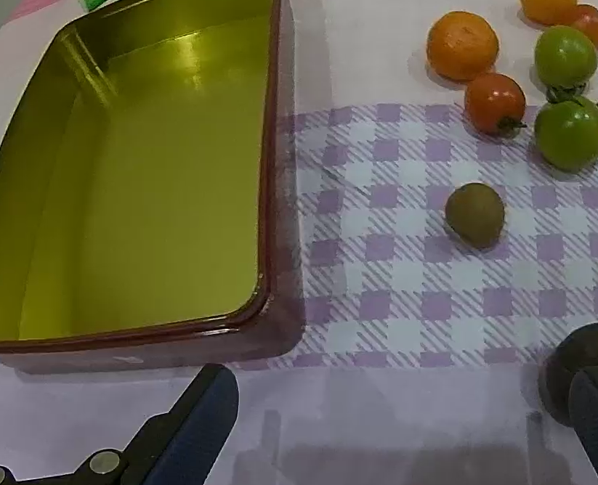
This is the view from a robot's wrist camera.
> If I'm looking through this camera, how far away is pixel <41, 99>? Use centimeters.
Pixel <41, 99> sits about 26.0cm away.
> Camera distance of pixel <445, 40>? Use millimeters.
Roughly 207mm from the viewpoint.
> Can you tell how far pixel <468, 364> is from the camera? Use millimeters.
It's roughly 161mm from the lens.
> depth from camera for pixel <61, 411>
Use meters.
About 0.195m.
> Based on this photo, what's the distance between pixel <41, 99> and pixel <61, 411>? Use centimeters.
Straight line: 19.7cm.
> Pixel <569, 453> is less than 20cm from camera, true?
Yes
